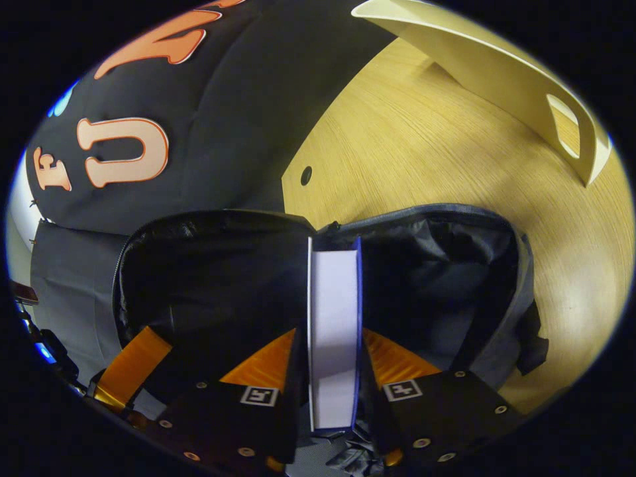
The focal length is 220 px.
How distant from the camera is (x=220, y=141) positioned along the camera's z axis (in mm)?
467

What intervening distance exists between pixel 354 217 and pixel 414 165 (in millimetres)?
140

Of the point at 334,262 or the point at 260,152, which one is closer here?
the point at 334,262

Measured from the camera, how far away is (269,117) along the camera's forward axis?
451mm

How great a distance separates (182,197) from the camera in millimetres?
606

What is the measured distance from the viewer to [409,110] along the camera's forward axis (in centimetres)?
24.7

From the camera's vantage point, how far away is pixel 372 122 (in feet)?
1.053

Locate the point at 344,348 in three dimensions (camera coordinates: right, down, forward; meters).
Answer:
(0.016, 0.074, 0.111)

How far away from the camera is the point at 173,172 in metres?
0.495

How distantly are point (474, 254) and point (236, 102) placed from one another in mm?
542

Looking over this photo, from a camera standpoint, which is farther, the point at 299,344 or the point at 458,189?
the point at 458,189

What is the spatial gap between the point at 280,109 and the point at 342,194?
31.2cm

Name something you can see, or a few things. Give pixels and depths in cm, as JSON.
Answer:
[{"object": "book", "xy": [334, 330], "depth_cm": 11.6}]

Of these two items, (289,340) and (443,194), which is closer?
(289,340)

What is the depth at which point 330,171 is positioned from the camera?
1.411 ft

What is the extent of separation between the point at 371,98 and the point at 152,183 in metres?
0.650

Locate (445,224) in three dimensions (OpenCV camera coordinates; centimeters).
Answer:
(10.7, -1.4, 15.6)

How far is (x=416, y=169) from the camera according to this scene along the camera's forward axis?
0.799 feet
